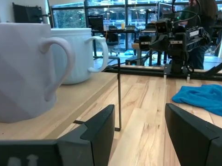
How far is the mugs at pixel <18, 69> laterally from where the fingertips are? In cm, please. left 11.2
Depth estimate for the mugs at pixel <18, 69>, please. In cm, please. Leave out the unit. 14.0
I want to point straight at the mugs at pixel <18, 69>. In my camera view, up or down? up
